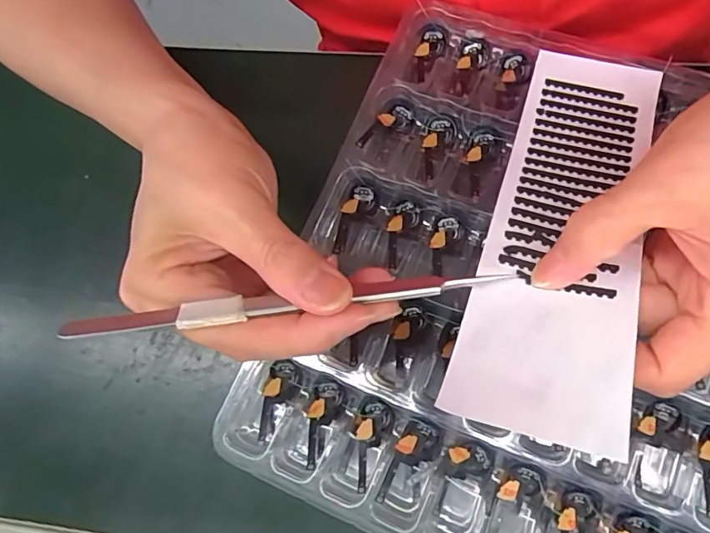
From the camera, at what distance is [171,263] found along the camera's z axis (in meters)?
0.190

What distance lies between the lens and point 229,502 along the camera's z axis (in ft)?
0.944

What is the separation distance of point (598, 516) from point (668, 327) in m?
0.099

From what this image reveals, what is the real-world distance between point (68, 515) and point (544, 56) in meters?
0.352

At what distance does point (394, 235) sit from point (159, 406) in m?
0.170

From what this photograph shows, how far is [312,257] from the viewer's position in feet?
0.601

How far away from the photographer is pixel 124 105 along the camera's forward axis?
0.245m

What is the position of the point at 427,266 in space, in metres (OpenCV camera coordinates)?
(0.037, -0.001, 0.250)

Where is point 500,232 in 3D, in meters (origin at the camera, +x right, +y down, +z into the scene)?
(0.062, -0.015, 0.208)

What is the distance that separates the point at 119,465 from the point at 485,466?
0.204 meters

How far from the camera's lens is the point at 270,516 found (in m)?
0.285

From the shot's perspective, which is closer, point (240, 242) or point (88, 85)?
point (240, 242)

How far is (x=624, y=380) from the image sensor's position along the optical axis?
16.3 centimetres

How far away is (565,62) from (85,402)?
326mm

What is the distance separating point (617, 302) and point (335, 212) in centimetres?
14.4

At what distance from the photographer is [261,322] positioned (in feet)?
0.585

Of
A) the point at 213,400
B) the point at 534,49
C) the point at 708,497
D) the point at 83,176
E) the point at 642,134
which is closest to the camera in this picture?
the point at 708,497

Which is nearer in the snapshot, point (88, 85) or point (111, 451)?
point (88, 85)

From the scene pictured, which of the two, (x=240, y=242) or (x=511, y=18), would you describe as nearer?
(x=240, y=242)

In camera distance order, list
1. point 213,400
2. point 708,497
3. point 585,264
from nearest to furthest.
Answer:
1. point 585,264
2. point 708,497
3. point 213,400

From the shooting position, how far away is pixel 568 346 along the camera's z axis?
0.176m

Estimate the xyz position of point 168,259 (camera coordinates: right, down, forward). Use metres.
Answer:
(-0.064, -0.003, 0.190)

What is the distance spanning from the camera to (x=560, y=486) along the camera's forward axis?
0.219 meters
